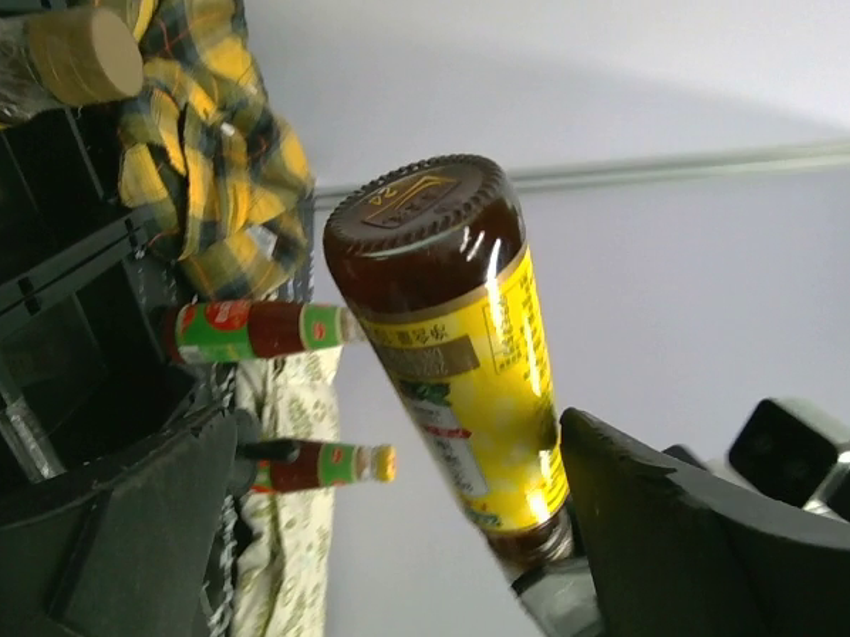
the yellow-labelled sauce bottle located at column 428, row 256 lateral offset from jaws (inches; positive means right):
+0.2
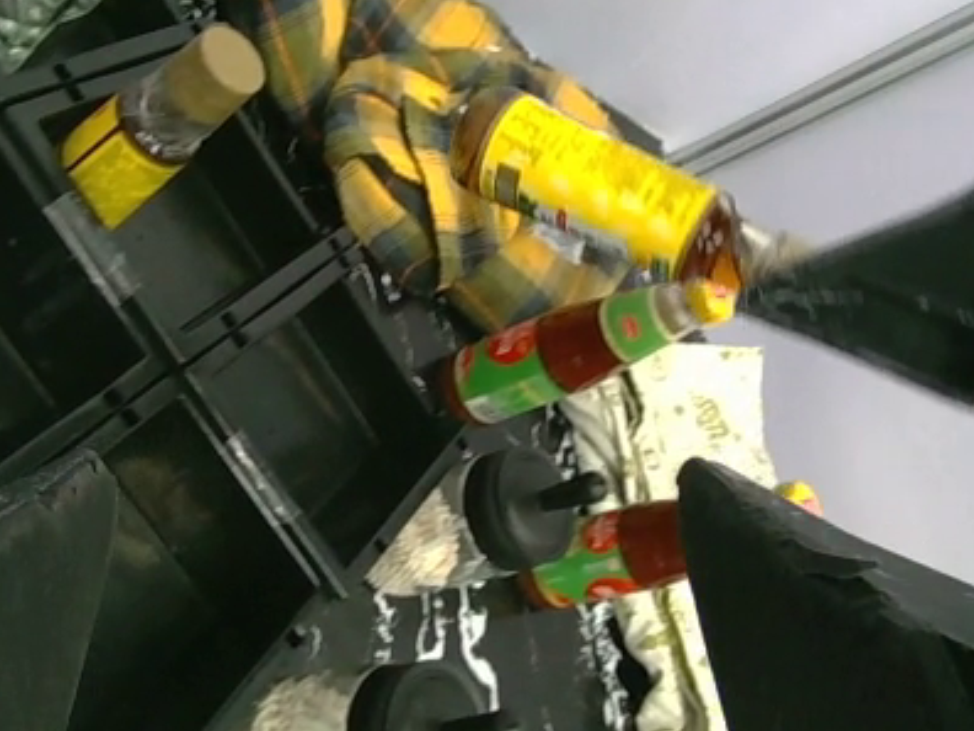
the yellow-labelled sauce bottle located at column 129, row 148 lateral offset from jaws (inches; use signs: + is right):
-4.4
